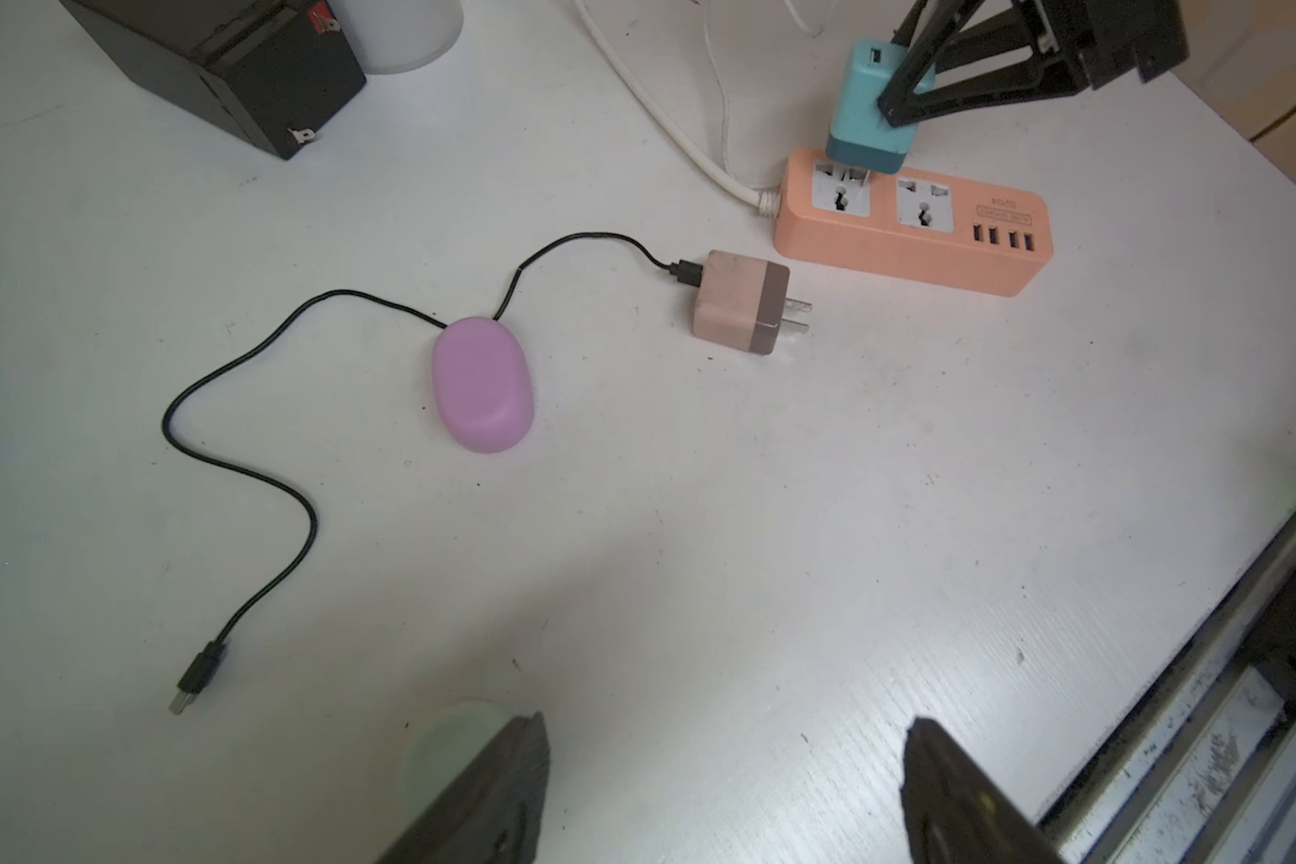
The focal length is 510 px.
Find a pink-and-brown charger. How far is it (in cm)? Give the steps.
Position in the image: (740, 306)
Opposite edges: (696, 293), (783, 311)
Apparent size = sqrt((783 - 696)^2 + (311 - 293)^2) = 89 px
Physical size: about 4.5 cm
Distance = focal length * physical size / apparent size = 510 * 4.5 / 89 = 25.8 cm
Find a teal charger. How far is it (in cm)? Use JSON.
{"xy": [865, 120], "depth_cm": 25.9}
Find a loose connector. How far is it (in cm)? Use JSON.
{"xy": [199, 680], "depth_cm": 19.7}
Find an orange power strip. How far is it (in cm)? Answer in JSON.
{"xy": [915, 245], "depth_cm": 28.4}
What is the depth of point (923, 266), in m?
0.30
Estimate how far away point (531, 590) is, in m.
0.23
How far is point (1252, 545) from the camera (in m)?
0.28
